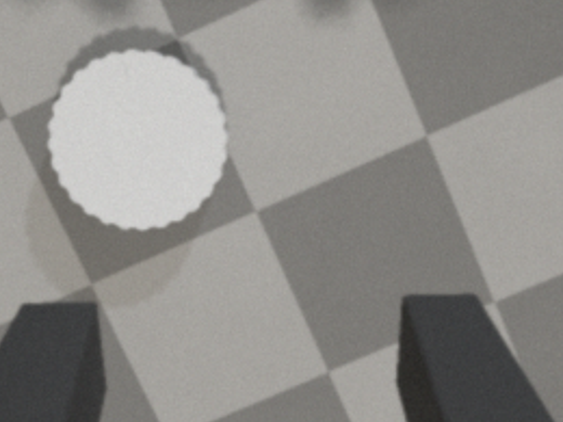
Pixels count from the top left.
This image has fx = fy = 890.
[request] How much distance separates the camera from the spot at pixel [217, 304]? In mm, please. Answer in a sentence.
[reply] The camera depth at the spot at pixel [217, 304] is 215mm.
[request] How far is the cap near [139, 139] from me, looking through this camera? In mm, please. Answer in a sentence.
[reply] The depth of the cap near [139, 139] is 198mm.
[request] The spot at pixel [46, 37] — depth? In mm, please. Answer in a sentence.
[reply] The distance between the lens and the spot at pixel [46, 37] is 206mm.
[request] Please report the distance between the lens and the spot at pixel [349, 159]. In mm, please. Answer in a sentence.
[reply] Relative to the camera, the spot at pixel [349, 159] sits at a depth of 211mm.
[request] Estimate depth: the spot at pixel [258, 9]. In mm, please. Answer in a sentence.
[reply] The distance from the camera to the spot at pixel [258, 9] is 206mm.
